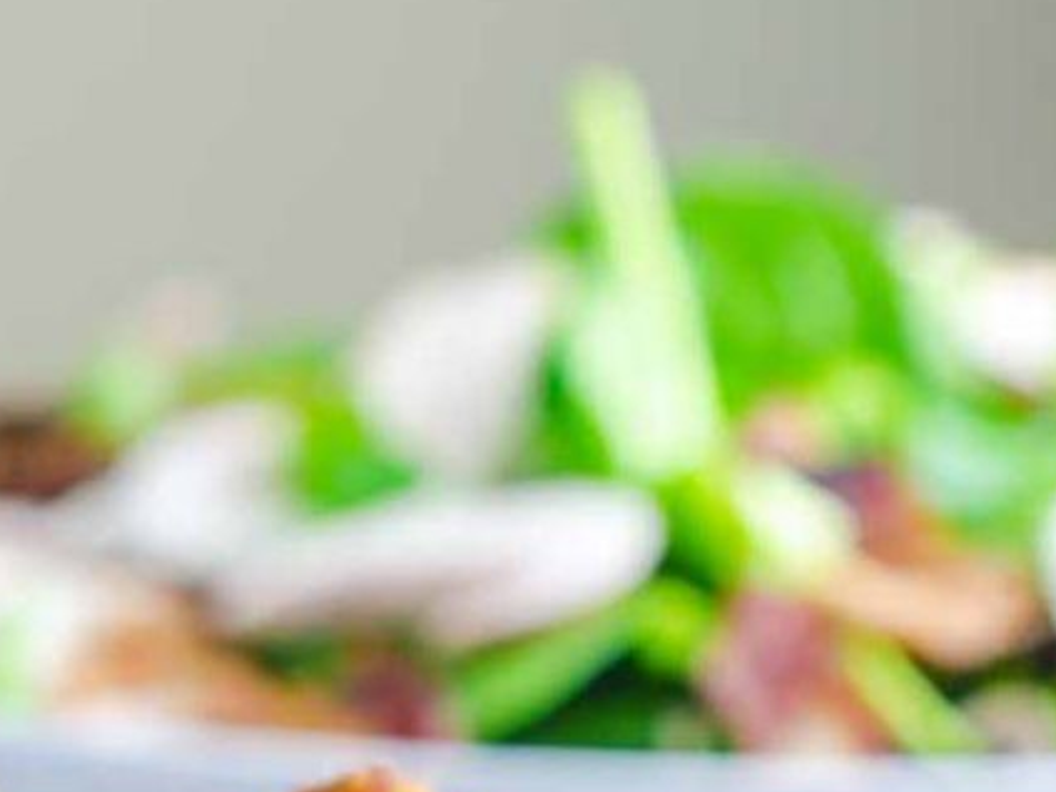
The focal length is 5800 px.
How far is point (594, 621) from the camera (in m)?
0.594
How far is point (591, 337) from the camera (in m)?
0.630
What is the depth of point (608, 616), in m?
0.594
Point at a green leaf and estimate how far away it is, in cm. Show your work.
Pixel: (633, 297)
Endpoints: (603, 75), (658, 479)
Span in pixels = sqrt((658 - 603)**2 + (479 - 75)**2) = 408 px
True span ~ 4.6 cm
Depth = focal length * true span / span in pixels = 5800 * 4.6 / 408 = 65.4 cm
